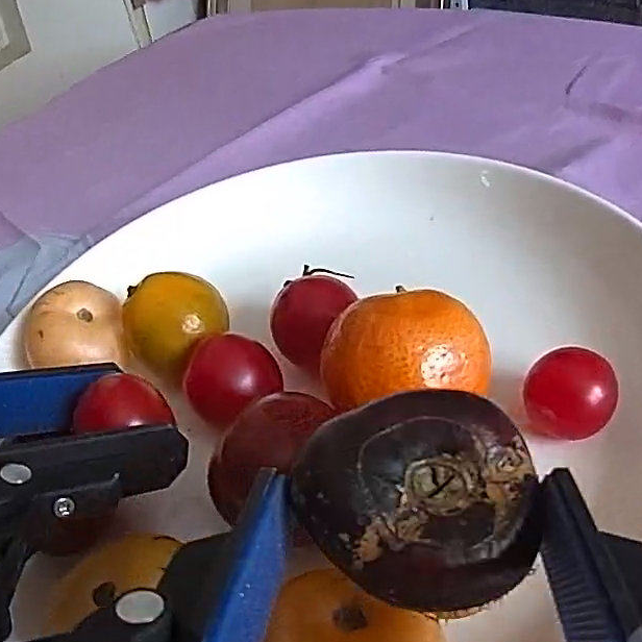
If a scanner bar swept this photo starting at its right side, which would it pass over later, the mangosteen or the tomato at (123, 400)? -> the tomato
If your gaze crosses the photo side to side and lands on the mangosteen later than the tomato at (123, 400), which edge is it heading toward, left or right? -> right
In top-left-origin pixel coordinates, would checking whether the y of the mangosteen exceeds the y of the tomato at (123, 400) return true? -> yes
